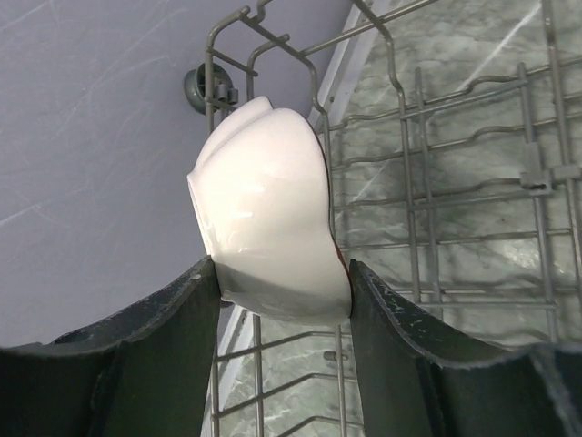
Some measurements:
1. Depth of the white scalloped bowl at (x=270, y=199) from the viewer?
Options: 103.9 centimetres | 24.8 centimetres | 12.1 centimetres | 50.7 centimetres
12.1 centimetres
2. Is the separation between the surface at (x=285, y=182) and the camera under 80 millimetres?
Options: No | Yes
No
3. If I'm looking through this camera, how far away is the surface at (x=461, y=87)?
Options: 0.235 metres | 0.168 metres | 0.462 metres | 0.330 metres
0.235 metres
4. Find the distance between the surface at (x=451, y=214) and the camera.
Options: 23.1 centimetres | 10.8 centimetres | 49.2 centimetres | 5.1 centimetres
23.1 centimetres
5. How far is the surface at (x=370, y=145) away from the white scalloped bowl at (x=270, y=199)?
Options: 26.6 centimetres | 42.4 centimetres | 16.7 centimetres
16.7 centimetres
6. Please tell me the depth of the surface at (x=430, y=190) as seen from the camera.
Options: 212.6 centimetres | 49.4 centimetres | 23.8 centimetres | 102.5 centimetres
23.8 centimetres
